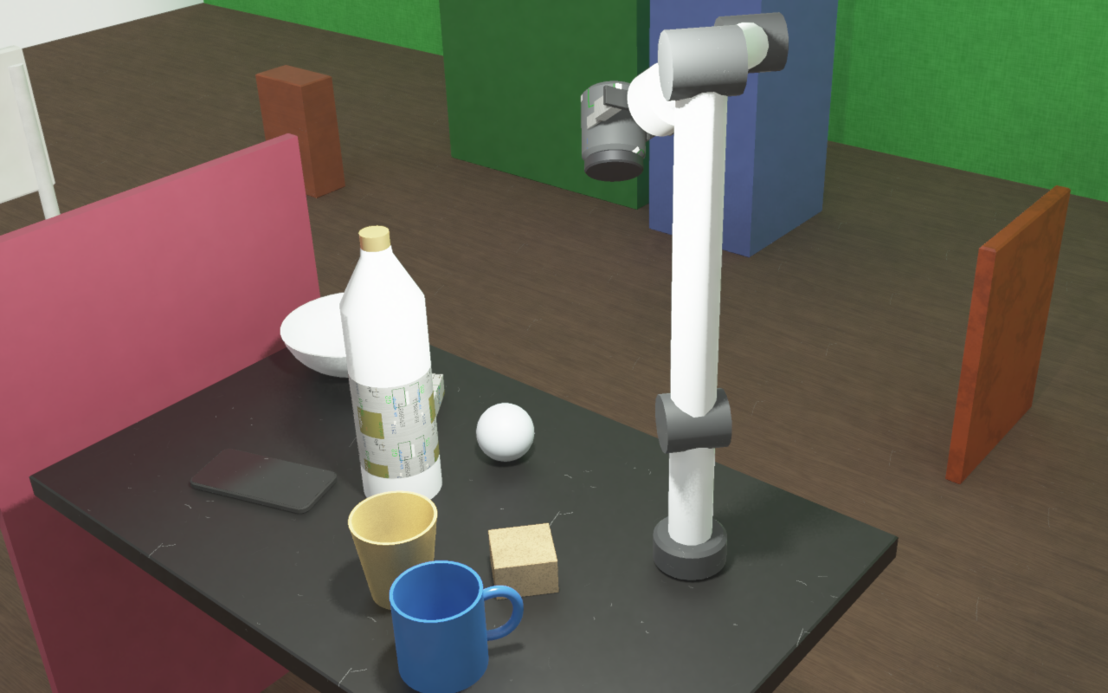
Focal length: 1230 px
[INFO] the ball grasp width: 6 cm
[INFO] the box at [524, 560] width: 6 cm
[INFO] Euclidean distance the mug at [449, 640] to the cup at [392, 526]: 19 cm
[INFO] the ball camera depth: 138 cm
